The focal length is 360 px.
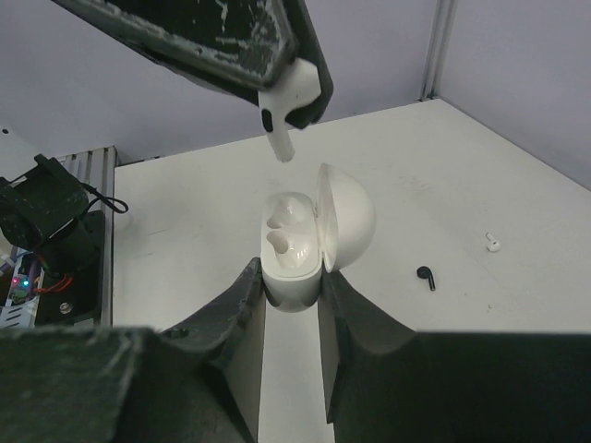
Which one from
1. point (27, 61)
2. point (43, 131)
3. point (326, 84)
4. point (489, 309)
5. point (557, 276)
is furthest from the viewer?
point (43, 131)

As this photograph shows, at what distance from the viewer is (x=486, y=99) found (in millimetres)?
724

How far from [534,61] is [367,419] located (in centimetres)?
74.3

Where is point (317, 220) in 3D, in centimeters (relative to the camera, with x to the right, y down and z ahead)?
(0.7, -0.1, 12.9)

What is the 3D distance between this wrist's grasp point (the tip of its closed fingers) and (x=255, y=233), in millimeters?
364

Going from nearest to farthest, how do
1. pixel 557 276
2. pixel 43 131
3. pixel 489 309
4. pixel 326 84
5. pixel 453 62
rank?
1. pixel 326 84
2. pixel 489 309
3. pixel 557 276
4. pixel 43 131
5. pixel 453 62

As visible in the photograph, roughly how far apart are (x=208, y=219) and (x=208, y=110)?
306 mm

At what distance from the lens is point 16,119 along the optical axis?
63.0cm

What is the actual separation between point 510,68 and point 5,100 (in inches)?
35.23

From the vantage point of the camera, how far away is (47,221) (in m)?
0.387

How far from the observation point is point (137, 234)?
1.693ft

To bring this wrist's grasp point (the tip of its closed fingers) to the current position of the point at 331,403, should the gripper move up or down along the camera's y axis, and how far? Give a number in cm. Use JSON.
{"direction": "down", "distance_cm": 3.1}

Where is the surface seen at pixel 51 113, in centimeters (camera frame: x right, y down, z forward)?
(-44.4, -19.9, 64.2)

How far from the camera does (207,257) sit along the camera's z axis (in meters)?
0.479

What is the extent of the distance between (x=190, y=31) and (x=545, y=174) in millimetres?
663

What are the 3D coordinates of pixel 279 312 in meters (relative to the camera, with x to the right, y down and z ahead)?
(-0.020, 0.101, 0.412)

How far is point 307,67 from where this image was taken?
0.299 ft

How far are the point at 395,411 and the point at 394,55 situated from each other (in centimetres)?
87.3

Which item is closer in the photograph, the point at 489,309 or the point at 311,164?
the point at 489,309

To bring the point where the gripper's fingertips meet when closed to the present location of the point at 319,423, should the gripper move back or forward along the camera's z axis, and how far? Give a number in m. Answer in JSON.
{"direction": "forward", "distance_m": 0.175}

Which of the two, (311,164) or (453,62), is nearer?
(311,164)

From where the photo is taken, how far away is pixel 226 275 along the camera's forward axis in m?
0.455

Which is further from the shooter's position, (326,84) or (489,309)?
(489,309)

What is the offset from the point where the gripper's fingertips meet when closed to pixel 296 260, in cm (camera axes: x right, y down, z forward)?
(0.1, -0.6, -3.2)

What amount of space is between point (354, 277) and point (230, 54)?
1.259 ft

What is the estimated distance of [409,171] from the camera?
0.608m

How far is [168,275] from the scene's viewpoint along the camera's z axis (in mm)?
459
